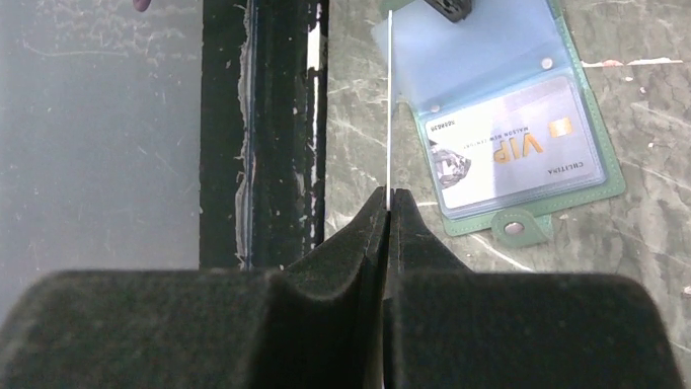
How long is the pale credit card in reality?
Estimated 3.6in.
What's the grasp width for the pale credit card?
Close to 2.3in.
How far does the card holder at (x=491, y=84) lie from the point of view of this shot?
Somewhere near 9.9in.
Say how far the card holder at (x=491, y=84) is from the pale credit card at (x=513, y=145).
About 1.4in apart.
